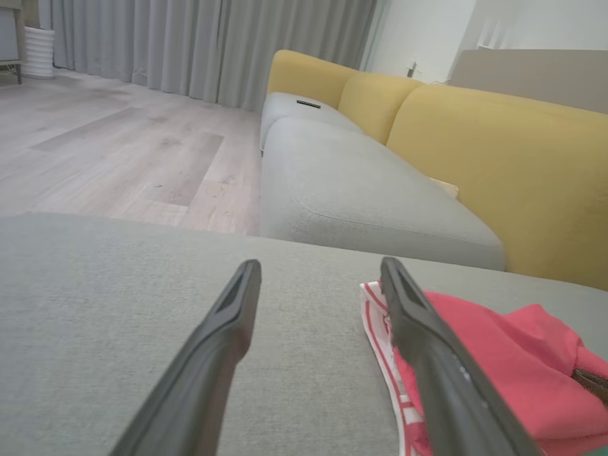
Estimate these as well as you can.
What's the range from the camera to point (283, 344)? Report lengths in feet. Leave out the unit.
0.8

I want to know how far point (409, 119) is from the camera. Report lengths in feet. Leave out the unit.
4.7

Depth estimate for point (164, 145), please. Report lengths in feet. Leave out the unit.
5.8

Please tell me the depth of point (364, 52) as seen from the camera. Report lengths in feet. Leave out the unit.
11.0

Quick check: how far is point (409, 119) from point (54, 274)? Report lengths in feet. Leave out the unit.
4.8

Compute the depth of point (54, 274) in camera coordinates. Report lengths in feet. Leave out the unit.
0.9

